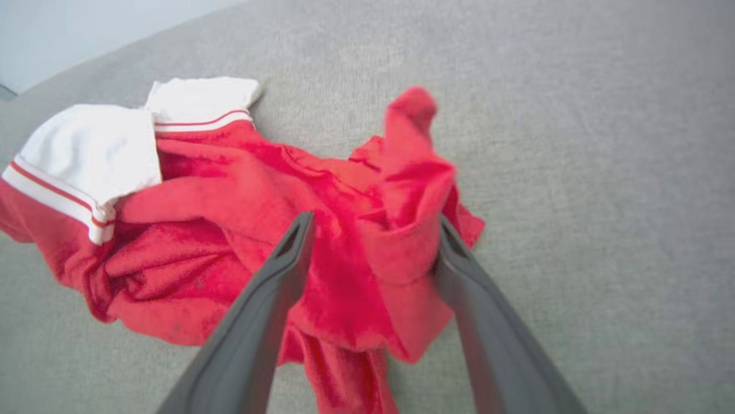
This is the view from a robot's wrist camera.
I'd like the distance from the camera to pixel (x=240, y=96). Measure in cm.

around 21.8cm

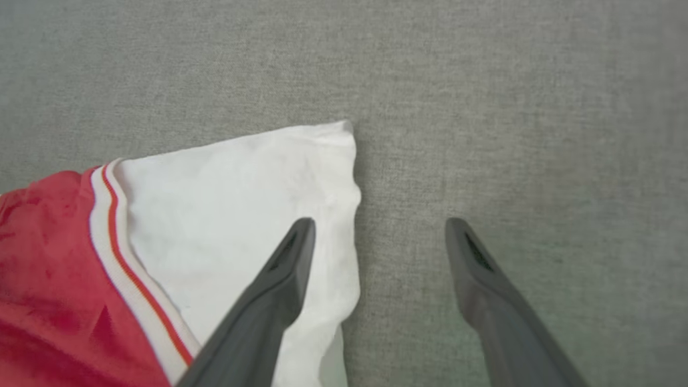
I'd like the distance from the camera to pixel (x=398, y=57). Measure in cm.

around 15.1cm

